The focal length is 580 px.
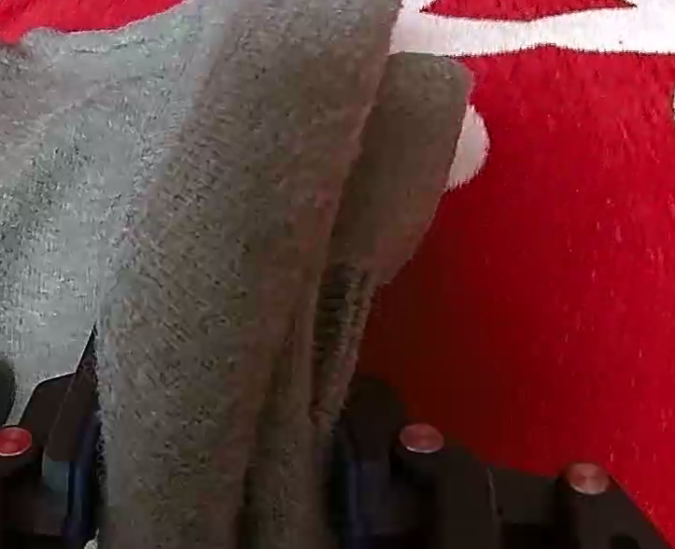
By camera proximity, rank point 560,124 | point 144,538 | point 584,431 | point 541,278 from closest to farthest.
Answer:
point 144,538, point 584,431, point 541,278, point 560,124

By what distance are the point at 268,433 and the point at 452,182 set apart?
0.130 metres

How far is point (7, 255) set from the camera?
146 millimetres

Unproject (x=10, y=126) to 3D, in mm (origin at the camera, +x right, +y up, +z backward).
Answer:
(-108, 48, -165)

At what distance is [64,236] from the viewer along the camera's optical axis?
0.495ft

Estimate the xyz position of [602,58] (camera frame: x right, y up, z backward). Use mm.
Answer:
(113, 81, -206)

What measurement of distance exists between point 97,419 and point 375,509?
0.156 feet

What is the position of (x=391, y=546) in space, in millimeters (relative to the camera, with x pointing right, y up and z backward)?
(9, -39, -76)

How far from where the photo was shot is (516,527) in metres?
0.078

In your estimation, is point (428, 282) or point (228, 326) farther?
point (428, 282)

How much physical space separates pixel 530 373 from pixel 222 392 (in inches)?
4.34

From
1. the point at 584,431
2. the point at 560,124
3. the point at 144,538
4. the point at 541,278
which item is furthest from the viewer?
the point at 560,124

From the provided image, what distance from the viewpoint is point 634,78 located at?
0.199m

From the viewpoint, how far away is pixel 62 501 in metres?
0.073

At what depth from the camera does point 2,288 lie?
0.468 feet

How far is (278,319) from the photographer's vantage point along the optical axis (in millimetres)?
84

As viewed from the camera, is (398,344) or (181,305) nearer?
(181,305)

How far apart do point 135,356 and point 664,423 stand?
0.484 feet

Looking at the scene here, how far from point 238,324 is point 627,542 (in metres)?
0.067

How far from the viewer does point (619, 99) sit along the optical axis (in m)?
0.196

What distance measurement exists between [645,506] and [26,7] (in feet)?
1.349

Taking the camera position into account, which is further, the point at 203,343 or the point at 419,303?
the point at 419,303

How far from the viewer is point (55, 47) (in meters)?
0.190
